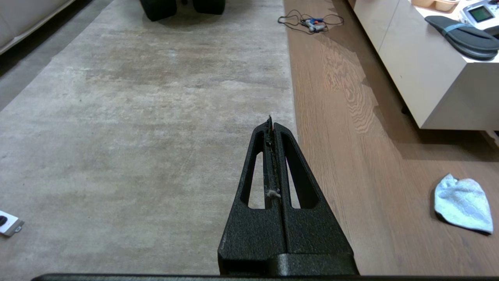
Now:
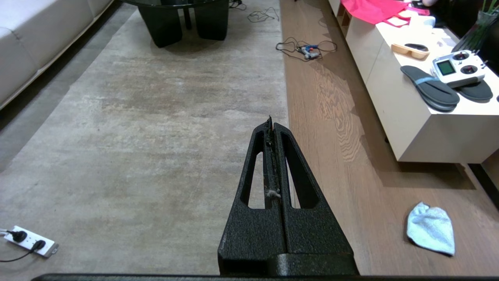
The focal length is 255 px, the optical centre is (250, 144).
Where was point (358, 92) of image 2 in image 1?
[368, 64]
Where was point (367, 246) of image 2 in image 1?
[388, 224]
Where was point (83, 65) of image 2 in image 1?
[68, 38]
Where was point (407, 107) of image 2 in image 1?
[433, 62]
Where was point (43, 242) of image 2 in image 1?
[4, 218]
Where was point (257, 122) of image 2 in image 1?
[257, 92]
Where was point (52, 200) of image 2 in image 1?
[21, 173]
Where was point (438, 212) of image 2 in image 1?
[471, 184]
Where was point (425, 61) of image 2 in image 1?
[452, 12]
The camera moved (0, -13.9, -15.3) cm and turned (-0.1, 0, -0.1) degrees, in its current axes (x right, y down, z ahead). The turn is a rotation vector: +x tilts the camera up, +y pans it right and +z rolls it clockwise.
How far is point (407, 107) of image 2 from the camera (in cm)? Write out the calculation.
Same point in image 1: (433, 62)
Lens distortion: small
Corrected for the turn = (433, 62) rotated by (0.1, 0, 0.1) degrees = (433, 62)
Shift in y = 62 - 107 = -45 px
Pixels from centre = 62 - 144 = -82 px
Depth = (focal length × move down - pixels from centre × move ahead) / shift = (255 × (-13.9) - (-82) × (-15.3)) / (-45) = (-3544.5 - 1254.6) / (-45) = -4799.1 / (-45) = 106.6 cm
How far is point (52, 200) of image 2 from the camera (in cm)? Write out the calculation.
Same point in image 1: (21, 173)
Lens distortion: small
Corrected for the turn = (21, 173) rotated by (0.1, 0, 0.1) degrees = (21, 172)
Shift in x = 21 - 52 = -31 px
Pixels from centre = 21 - 250 = -229 px
Depth = (focal length × move right - pixels from centre × move ahead) / shift = (255 × 0 - (-229) × (-15.3)) / (-31) = (0 - 3503.7) / (-31) = -3503.7 / (-31) = 113.0 cm
